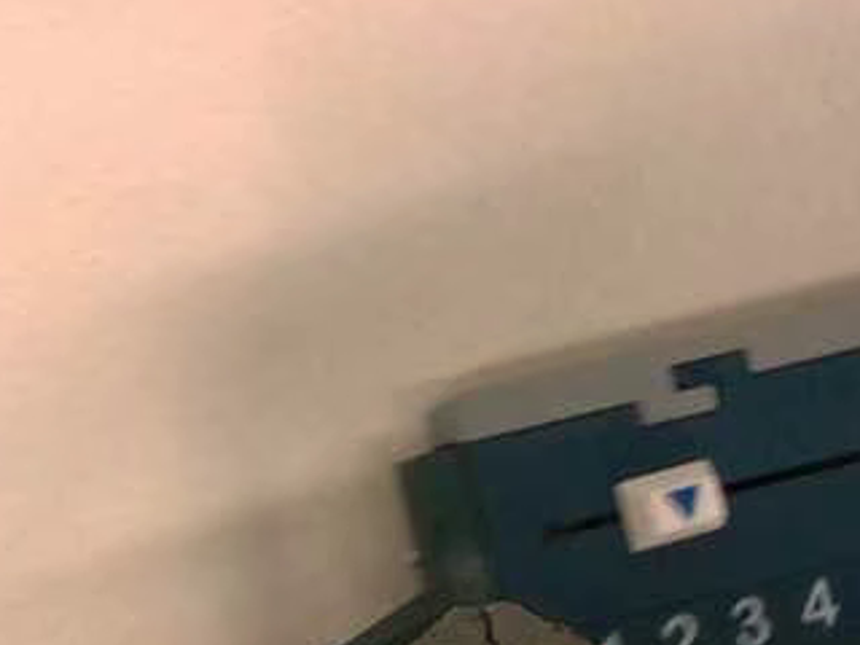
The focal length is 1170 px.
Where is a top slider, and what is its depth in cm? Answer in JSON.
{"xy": [675, 503], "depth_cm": 22.9}
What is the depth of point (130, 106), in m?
0.320
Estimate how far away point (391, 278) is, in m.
0.323
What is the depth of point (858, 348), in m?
0.242
